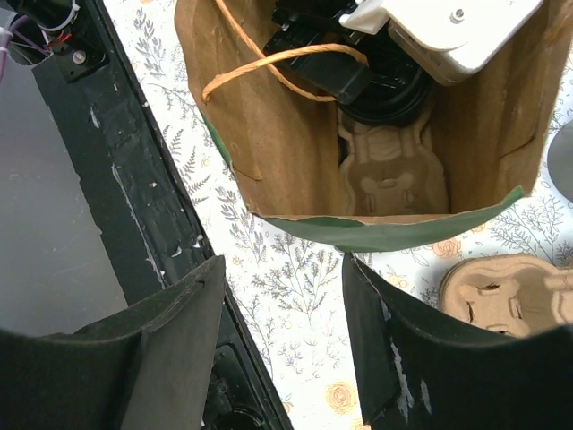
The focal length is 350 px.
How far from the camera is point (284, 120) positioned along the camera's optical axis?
0.26 meters

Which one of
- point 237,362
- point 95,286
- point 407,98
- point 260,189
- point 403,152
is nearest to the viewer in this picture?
point 260,189

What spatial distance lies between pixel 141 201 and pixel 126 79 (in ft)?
0.56

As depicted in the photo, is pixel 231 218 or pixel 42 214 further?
pixel 42 214

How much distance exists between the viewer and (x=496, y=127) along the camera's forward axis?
0.618 feet

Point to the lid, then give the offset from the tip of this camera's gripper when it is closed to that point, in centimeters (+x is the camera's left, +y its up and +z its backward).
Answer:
(394, 94), offset (-8.7, 11.9, -13.1)

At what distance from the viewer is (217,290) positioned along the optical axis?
134 millimetres

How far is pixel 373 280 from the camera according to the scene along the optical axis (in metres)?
0.11

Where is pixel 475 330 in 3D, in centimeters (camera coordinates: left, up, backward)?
(-4.1, -2.4, -7.5)

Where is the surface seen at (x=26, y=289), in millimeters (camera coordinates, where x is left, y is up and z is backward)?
(353, -96, -471)

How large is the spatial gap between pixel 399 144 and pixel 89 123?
405 millimetres

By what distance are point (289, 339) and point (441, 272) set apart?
0.605 feet

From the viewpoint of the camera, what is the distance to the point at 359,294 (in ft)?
0.38

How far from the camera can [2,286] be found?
479mm

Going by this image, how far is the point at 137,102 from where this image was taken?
1.530 ft

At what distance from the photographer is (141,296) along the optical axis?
439 millimetres

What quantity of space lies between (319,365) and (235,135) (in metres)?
0.30

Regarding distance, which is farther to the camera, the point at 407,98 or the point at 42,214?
the point at 42,214
